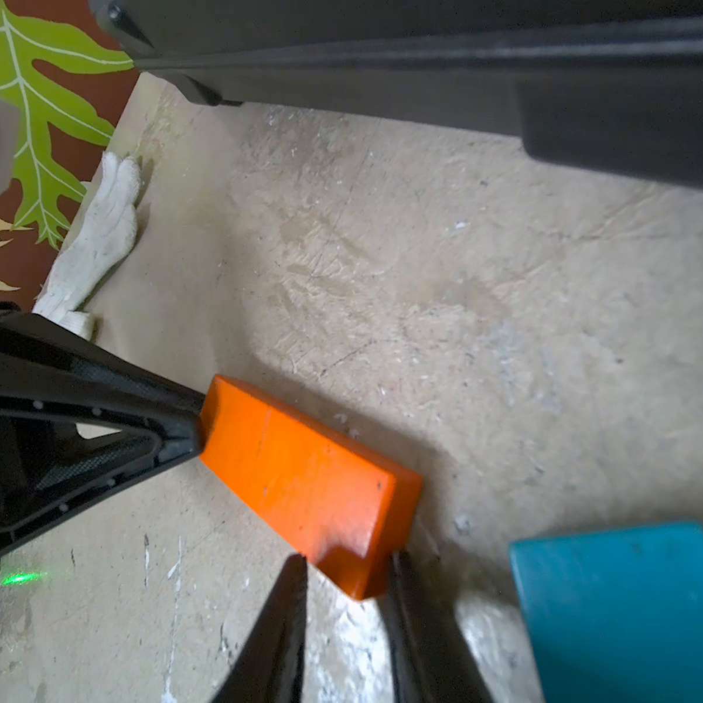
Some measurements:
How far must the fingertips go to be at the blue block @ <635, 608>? 0.058 metres
